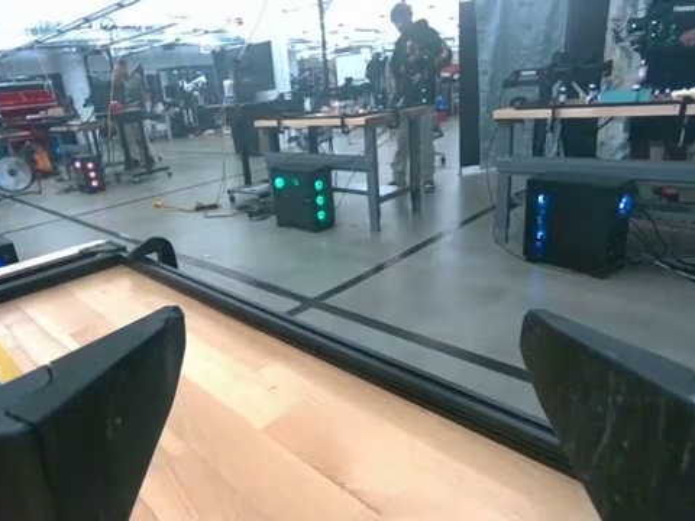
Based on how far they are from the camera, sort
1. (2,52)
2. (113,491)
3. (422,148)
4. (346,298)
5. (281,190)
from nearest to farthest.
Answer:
(113,491) < (346,298) < (281,190) < (422,148) < (2,52)

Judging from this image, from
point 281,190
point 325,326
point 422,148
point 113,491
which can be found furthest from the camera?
point 422,148

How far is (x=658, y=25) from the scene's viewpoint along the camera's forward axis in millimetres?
2614

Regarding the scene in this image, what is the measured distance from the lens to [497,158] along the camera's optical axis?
2978 mm

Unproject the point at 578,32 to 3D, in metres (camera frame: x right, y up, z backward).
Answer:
(1.737, 1.725, -3.652)

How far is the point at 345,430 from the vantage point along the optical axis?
0.349m

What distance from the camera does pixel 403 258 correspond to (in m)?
2.891

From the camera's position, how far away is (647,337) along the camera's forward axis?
191.4 centimetres

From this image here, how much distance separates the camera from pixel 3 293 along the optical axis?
0.628 meters

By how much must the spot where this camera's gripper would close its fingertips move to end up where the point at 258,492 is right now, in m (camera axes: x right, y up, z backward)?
(-0.061, -0.132, -0.190)

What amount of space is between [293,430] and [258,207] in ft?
12.301

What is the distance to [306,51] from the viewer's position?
13.946 ft

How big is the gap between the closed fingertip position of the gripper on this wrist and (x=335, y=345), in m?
0.332

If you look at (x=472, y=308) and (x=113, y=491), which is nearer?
(x=113, y=491)

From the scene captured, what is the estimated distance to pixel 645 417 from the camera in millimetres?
77

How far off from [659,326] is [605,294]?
0.315m

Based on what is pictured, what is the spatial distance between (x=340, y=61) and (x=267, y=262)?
2.037m

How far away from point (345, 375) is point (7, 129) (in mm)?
5280

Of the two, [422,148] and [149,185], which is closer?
[422,148]

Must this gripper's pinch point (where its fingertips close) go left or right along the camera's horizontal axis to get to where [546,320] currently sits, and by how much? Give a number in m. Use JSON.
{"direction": "right", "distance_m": 0.039}

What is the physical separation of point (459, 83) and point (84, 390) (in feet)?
15.247

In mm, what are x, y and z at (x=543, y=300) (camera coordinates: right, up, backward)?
(918, -188, -2274)

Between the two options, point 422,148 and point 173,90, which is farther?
point 173,90

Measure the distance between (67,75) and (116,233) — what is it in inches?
79.85

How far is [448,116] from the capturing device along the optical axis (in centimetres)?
526.7

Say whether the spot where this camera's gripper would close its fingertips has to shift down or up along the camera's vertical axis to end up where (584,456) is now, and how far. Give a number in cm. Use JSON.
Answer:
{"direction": "down", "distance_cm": 1.8}

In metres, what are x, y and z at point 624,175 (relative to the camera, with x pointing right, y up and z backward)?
(1.394, 0.428, -2.460)
